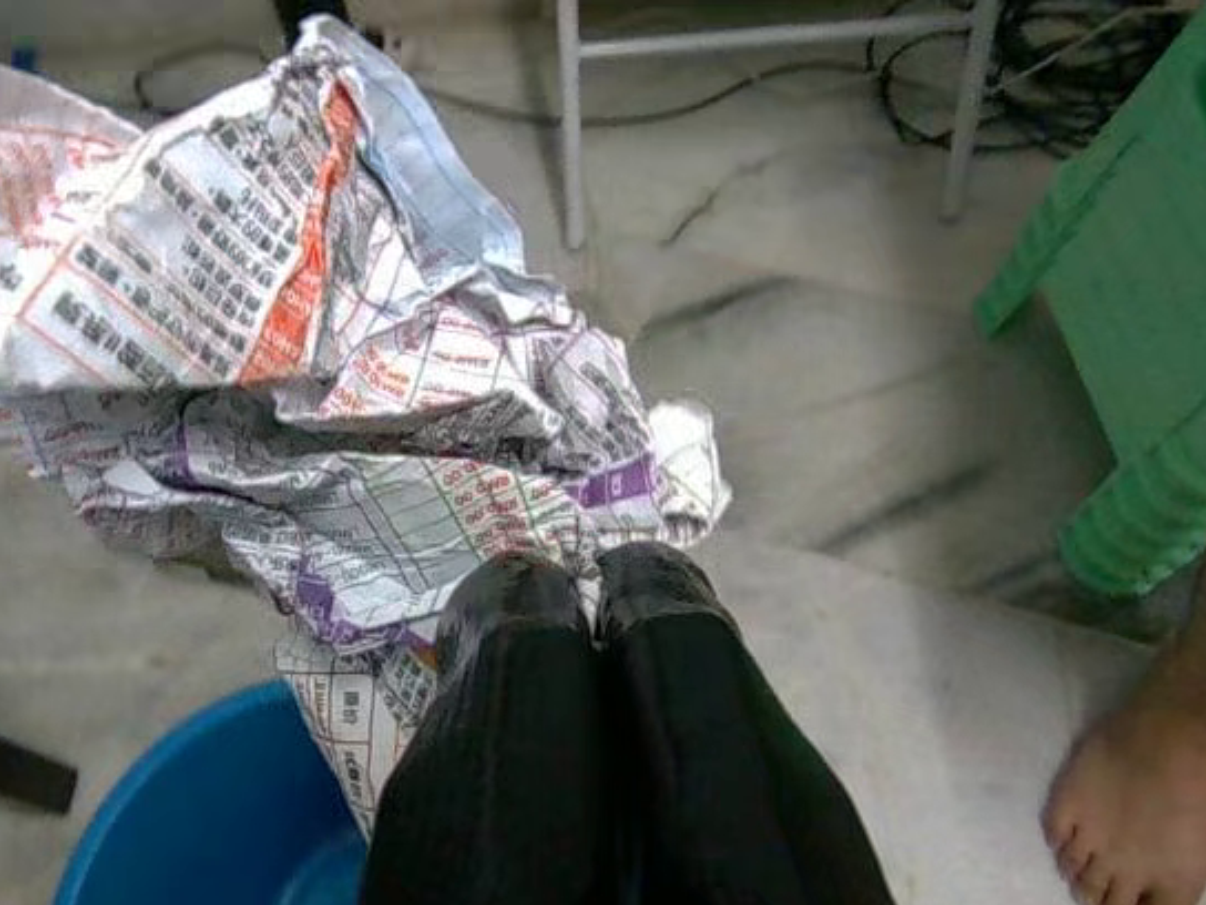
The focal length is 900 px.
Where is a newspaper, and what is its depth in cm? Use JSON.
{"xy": [253, 320], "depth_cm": 9.8}
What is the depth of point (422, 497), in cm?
11.0
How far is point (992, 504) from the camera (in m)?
0.808
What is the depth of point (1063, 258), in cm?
77.2
